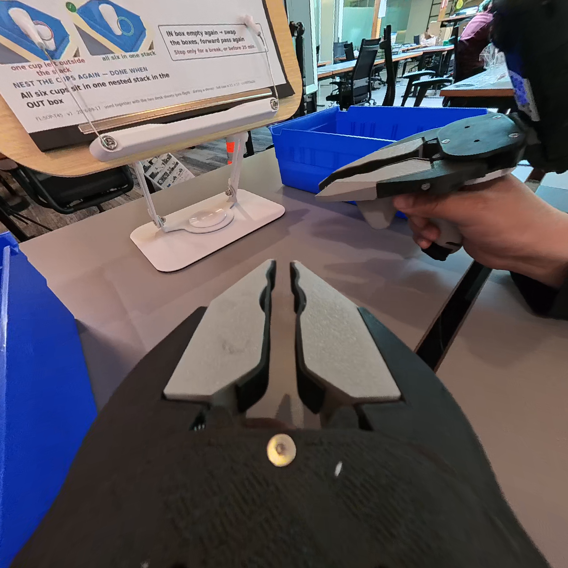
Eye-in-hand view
Between the spot at pixel x=445, y=259 and the spot at pixel x=507, y=22, the lens is nearest to the spot at pixel x=507, y=22.
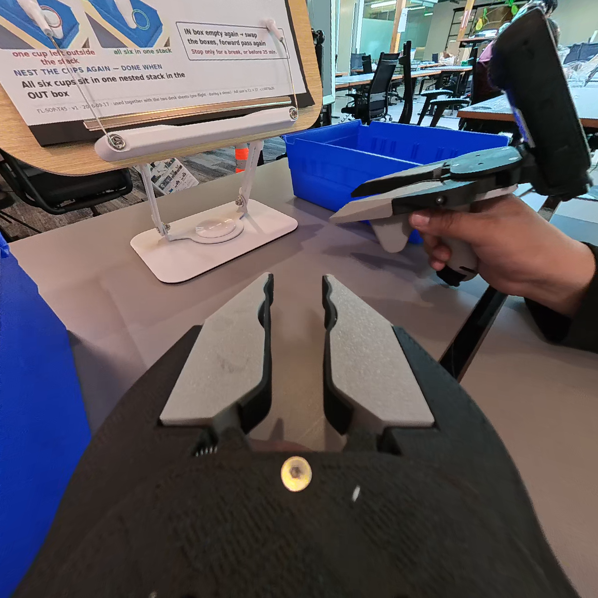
Between the spot at pixel x=267, y=498 and the spot at pixel x=129, y=79, the lens is nearest to the spot at pixel x=267, y=498.
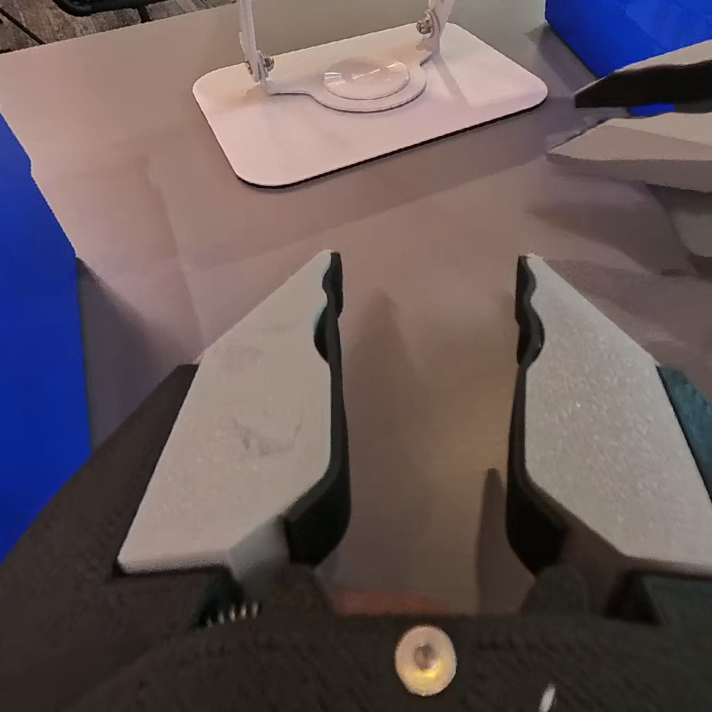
Between the spot at pixel x=520, y=569 and the spot at pixel x=199, y=231, the lens is nearest to the spot at pixel x=520, y=569.
